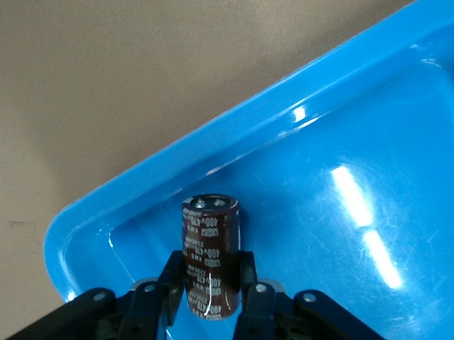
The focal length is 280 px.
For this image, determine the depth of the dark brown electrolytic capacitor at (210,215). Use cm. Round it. ~13 cm
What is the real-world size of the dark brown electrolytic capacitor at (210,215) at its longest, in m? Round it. ~0.06 m
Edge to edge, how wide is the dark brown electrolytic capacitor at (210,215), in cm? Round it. ~3 cm
